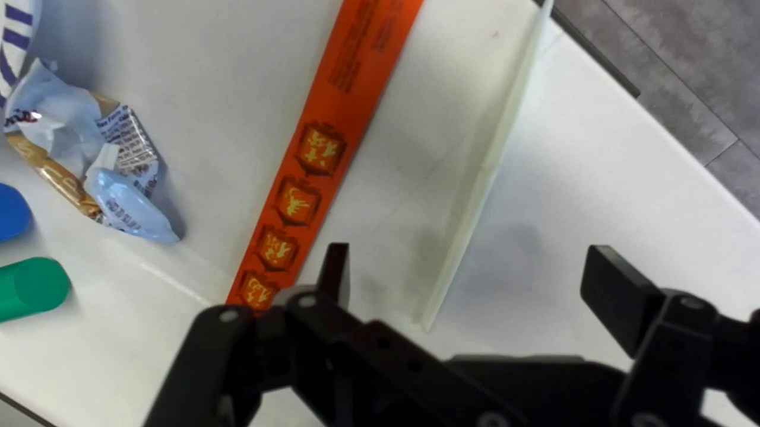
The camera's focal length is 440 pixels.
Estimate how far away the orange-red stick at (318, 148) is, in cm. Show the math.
Actual size ≈ 2.8 cm
Edge pixels: (292, 137), (349, 162)
Apparent size = √((349 − 292)² + (162 − 137)²) = 62 px
Distance = focal length × actual size ÷ apparent size = 440 × 2.8 ÷ 62 = 19.9 cm
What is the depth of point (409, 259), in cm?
20.4
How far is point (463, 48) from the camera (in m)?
0.171
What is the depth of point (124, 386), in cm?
26.4
